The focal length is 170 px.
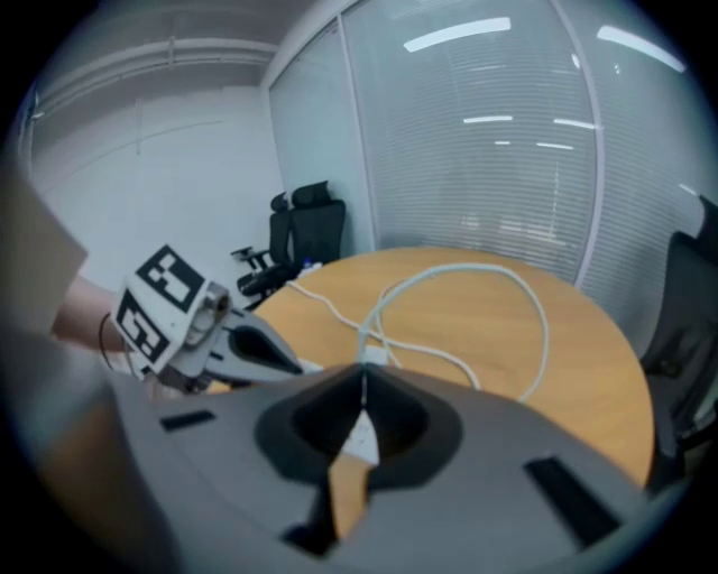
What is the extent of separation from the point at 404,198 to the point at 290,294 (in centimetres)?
70.1

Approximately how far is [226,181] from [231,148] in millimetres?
345

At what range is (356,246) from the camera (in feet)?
3.965

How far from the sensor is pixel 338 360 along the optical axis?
0.840 feet

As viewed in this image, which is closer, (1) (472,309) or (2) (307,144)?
(1) (472,309)

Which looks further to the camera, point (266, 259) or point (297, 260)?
point (266, 259)

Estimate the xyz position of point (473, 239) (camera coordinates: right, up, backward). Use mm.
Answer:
(489, 196, -657)

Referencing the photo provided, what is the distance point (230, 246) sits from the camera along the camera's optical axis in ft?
4.745

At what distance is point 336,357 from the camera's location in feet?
0.865

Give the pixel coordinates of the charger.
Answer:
(373, 358)

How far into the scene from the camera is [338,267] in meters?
0.657

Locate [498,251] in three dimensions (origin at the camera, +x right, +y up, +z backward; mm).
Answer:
(576, 136, -601)

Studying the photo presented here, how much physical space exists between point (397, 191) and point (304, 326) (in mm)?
786

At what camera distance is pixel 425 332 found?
0.979 feet

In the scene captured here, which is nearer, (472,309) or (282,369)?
(282,369)

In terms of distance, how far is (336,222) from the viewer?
3.530ft

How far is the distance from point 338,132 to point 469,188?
33.24 inches

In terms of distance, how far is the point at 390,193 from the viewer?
0.830 metres
